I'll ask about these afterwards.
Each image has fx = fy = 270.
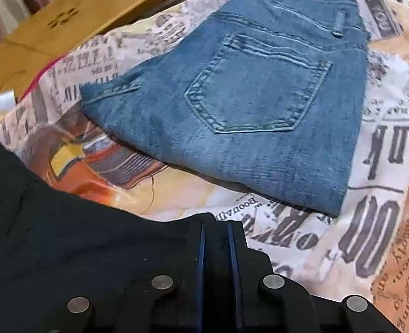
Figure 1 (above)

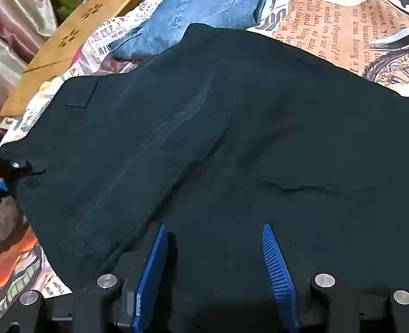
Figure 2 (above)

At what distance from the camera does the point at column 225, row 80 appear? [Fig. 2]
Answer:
18.9 centimeters
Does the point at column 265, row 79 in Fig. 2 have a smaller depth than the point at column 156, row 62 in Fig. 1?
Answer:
yes
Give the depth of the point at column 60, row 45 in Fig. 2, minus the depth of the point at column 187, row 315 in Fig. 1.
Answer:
58.7 centimeters
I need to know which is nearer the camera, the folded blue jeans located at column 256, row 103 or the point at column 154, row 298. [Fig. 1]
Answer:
the point at column 154, row 298
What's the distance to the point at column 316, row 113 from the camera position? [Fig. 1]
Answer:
19.6 centimeters
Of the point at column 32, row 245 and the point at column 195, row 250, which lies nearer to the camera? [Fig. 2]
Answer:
the point at column 195, row 250
